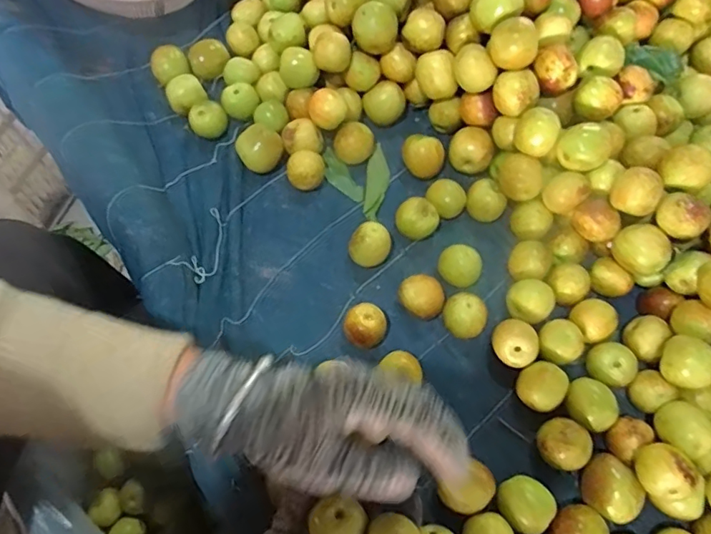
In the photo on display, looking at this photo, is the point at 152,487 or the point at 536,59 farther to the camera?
the point at 152,487

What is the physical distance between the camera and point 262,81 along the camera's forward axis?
52.6 cm

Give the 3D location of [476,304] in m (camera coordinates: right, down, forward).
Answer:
(0.099, 0.031, 0.428)

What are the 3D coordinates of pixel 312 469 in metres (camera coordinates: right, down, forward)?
(-0.022, 0.107, 0.273)

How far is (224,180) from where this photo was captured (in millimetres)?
491

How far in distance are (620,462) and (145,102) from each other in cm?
54.0

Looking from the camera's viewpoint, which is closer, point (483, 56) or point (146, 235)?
point (146, 235)

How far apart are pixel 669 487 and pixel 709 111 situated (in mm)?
374

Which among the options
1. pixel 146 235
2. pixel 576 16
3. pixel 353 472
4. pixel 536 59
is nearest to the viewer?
pixel 353 472

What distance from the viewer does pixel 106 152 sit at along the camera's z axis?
1.481 feet

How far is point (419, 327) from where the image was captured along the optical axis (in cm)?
45.2

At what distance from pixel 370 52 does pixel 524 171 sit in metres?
0.186

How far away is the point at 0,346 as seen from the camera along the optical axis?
0.269 m

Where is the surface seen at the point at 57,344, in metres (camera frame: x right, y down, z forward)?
(-0.160, 0.042, 0.280)

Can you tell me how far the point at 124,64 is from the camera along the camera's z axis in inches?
21.82

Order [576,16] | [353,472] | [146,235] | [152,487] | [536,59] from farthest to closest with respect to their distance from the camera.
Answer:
[152,487]
[576,16]
[536,59]
[146,235]
[353,472]

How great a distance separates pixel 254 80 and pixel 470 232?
0.266 metres

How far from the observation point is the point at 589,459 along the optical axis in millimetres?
386

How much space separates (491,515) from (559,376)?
0.117 m

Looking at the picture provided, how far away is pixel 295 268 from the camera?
46.7cm

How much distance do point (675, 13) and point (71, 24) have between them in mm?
640

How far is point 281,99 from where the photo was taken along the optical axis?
0.522 meters

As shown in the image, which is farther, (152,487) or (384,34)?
(152,487)
